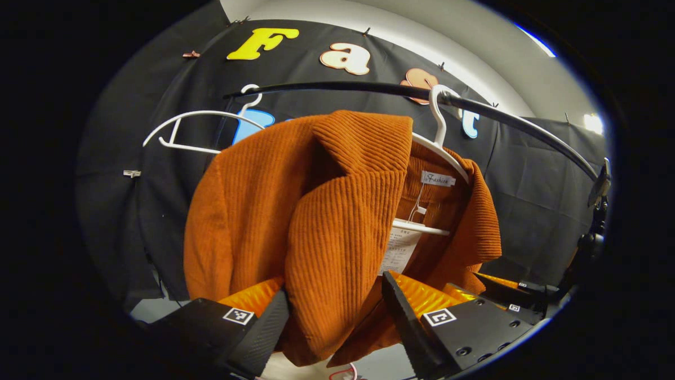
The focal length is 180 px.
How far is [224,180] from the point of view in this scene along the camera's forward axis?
0.373 ft

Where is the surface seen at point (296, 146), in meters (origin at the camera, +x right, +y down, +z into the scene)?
(-0.030, -0.035, 0.125)

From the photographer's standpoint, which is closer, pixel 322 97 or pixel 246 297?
pixel 246 297

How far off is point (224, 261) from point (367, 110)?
752 millimetres

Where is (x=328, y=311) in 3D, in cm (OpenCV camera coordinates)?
(-0.8, 10.2, 10.5)

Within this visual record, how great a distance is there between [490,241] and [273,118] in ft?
2.50

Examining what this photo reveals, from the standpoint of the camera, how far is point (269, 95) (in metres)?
0.61

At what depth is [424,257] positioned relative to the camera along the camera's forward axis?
20.6cm

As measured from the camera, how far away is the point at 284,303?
9.7 centimetres

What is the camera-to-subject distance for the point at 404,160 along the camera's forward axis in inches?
4.66

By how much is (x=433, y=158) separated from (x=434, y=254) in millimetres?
141

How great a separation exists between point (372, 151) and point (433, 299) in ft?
0.39

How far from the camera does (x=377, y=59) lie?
2.187 feet

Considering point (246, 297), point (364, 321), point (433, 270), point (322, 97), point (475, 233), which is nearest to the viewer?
point (246, 297)

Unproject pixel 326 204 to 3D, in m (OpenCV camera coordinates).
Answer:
(-0.007, 0.011, 0.113)

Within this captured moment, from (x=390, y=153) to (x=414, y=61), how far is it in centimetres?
106.8

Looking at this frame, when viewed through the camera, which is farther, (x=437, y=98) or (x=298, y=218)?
(x=437, y=98)

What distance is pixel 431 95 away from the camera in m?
0.15

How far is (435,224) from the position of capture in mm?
204

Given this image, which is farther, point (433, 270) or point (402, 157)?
point (433, 270)

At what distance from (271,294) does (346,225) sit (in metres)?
0.08

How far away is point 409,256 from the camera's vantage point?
0.665ft

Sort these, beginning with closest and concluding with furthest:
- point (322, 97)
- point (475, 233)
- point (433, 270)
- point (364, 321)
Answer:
point (475, 233), point (433, 270), point (364, 321), point (322, 97)
